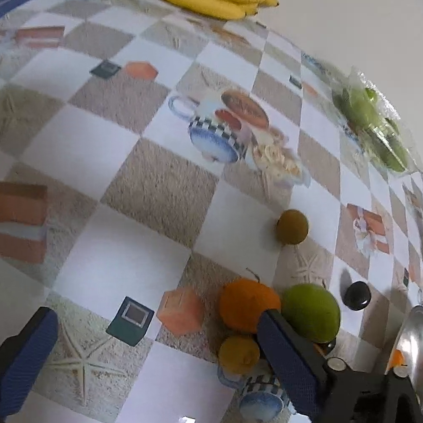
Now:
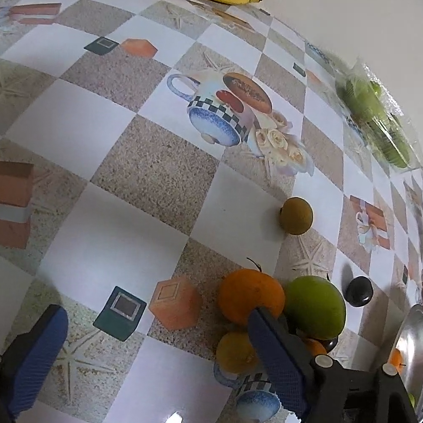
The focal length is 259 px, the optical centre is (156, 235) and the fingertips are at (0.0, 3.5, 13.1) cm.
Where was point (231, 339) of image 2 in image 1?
[231, 343]
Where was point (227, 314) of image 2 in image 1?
[227, 321]
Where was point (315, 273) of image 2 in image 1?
[313, 280]
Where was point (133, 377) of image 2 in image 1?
[143, 379]
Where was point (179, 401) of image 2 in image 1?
[186, 402]
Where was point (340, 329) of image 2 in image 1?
[335, 333]
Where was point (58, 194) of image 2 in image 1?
[71, 214]
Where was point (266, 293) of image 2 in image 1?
[262, 302]
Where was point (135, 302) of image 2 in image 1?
[144, 310]
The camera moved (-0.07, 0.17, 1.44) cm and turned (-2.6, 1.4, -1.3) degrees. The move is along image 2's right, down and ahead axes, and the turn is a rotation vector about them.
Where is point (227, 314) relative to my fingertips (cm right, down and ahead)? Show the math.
In image 1: (227, 321)
Lens distortion: small
With the camera's turn undone = (227, 321) rotated by (2.6, -1.4, 1.3) degrees = (218, 309)
Shift in x = 218 - 227 = -9 px, too small to triangulate
Depth by eye ≈ 13.1 cm
Right of the camera ≈ 3.8 cm
Down from the camera ≈ 4.2 cm
Offset = (right, down, depth) - fingertips = (3.8, 4.2, 13.1) - (0.0, 3.5, 13.1) = (3.8, 0.7, 0.0) cm
Would closing now pinch that exact spot? maybe
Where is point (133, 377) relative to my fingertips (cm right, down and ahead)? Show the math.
In image 1: (143, 379)
Lens distortion: too large to triangulate
Depth by eye ≈ 12.7 cm
Right of the camera ≈ -1.2 cm
Down from the camera ≈ 7.8 cm
Offset = (right, down, depth) - fingertips = (-1.2, 7.8, 12.7) - (0.0, 3.5, 13.1) = (-1.2, 4.3, -0.4) cm
Would closing now pinch that exact spot? no
